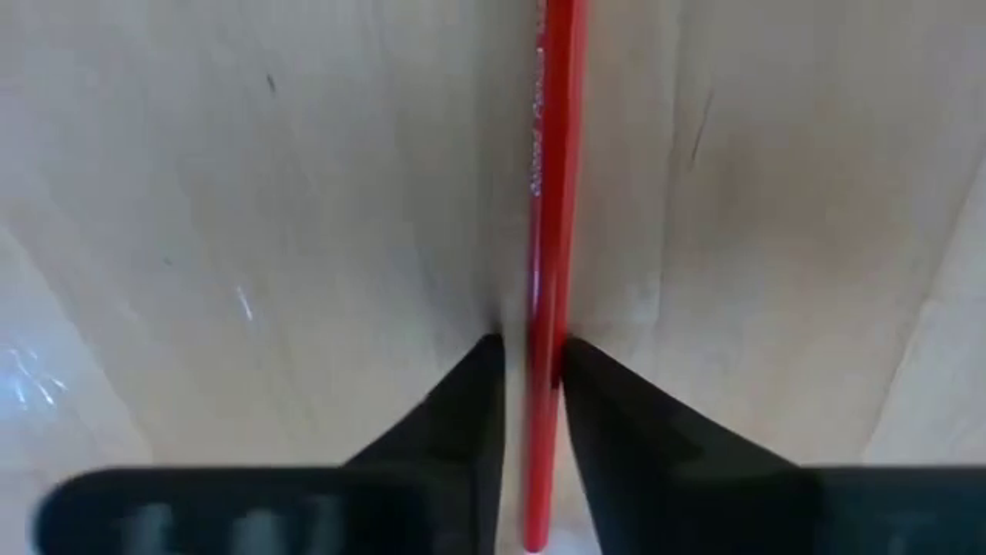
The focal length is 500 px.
### Find: distance between gripper tips and the red pencil seen at (556, 170).
[A] 3.6 inches [B] 2.5 inches [C] 1.8 inches [D] 1.3 inches
C

